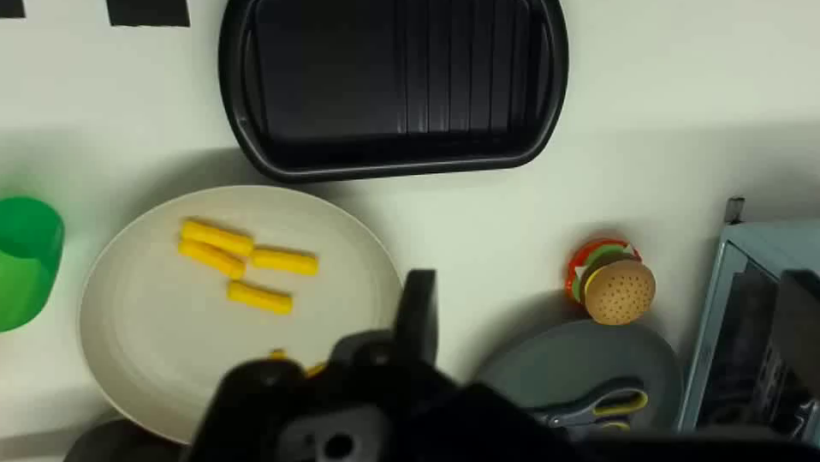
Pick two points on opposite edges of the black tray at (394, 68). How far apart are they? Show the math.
Real span: about 25.4 cm
Opposite edges: (219, 75), (567, 75)
Apparent span = 567 - 219 = 348 px
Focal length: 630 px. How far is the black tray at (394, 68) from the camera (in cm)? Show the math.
Distance from the camera = focal length * real span / apparent span = 630 * 25.4 / 348 = 46.0 cm
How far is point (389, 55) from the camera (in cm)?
47.1
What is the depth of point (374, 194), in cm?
51.6
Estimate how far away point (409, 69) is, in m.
0.479
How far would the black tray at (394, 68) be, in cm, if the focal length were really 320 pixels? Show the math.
Distance from the camera = focal length * real span / apparent span = 320 * 25.4 / 348 = 23.4 cm
